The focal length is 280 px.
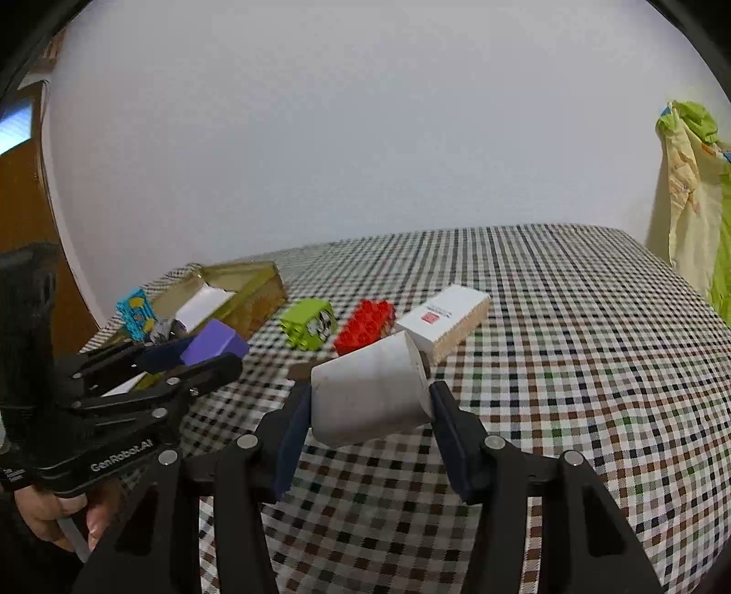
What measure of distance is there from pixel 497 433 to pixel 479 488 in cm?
10.4

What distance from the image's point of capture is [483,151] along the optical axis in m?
0.356

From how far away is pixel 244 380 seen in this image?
242 mm

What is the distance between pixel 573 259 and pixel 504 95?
0.268m

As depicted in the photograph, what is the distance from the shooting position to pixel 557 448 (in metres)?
0.126

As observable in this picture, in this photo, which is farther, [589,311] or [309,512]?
[589,311]

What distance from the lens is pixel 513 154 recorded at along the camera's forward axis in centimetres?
35.0

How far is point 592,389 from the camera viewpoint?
149 mm

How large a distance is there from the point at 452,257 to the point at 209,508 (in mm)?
390

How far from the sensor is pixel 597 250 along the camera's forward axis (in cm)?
31.6

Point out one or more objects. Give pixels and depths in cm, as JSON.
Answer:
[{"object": "white cup", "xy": [370, 395], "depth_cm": 10.9}]

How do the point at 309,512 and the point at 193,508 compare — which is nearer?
the point at 193,508

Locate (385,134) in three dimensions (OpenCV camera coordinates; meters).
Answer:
(0.027, -0.262, 0.360)

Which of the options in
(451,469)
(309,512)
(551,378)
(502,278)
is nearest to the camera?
(451,469)

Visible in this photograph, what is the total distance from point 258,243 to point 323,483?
0.471 m

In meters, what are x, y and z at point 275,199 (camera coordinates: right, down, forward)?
(-0.162, -0.196, 0.455)

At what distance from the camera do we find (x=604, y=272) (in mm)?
264

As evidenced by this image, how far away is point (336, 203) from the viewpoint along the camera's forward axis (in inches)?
17.49
